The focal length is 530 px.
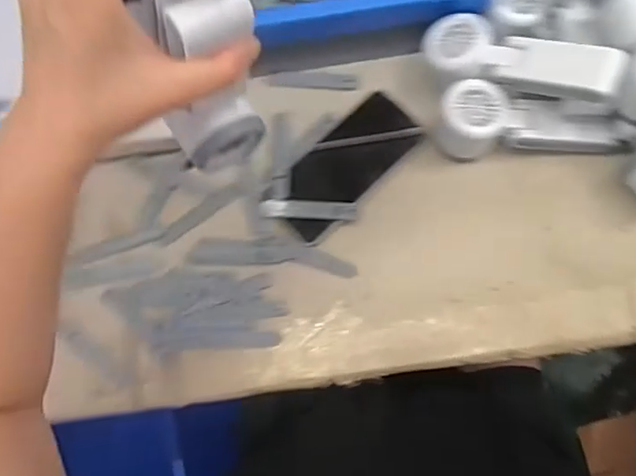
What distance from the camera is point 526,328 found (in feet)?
1.469

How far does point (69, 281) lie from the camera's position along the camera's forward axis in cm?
52.8

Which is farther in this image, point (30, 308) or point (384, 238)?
point (384, 238)

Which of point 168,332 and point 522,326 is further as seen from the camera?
point 168,332

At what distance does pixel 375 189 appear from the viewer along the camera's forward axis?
0.501 metres

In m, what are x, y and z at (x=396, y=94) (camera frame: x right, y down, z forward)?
(0.078, -0.141, 0.519)

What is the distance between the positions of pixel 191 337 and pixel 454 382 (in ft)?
0.891

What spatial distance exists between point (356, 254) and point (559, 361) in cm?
78.9

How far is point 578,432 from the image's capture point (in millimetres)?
882

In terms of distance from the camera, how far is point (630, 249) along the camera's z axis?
1.482 feet

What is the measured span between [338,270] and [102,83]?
27.4 cm

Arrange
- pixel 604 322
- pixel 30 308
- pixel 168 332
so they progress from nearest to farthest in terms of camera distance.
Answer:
pixel 30 308
pixel 604 322
pixel 168 332

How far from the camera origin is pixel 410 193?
1.618ft

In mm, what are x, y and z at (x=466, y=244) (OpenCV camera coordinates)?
(140, 6, 477)

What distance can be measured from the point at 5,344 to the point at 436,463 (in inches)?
14.63

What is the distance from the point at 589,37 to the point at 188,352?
18.04 inches

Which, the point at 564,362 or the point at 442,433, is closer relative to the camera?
the point at 442,433

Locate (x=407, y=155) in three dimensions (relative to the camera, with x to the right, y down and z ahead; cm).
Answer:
(8.8, -7.9, 50.3)

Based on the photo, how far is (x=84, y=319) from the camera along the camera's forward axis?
1.702 feet

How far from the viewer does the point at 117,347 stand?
19.96 inches

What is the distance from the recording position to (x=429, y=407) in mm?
524

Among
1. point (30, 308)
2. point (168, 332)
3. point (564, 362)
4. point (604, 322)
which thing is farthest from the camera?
point (564, 362)

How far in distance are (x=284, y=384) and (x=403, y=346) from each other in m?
0.111
